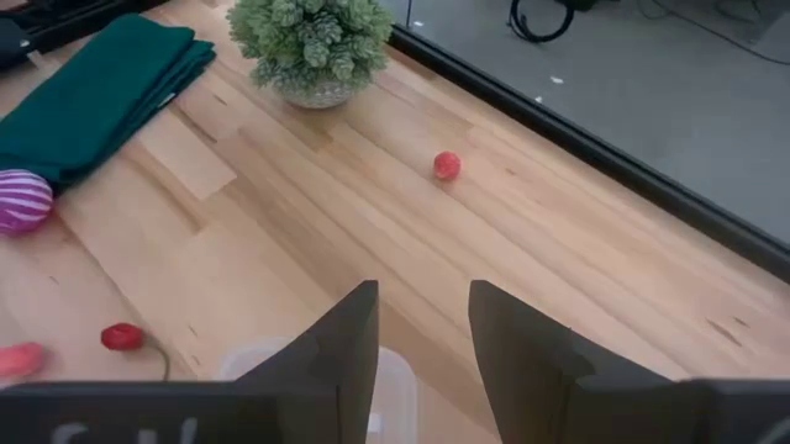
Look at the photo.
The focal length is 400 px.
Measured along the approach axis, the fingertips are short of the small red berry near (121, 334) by 13.9 cm.
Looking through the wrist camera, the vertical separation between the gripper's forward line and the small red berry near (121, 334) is 11.5 cm down.
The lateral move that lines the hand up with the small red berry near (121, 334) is 20.1 cm left.
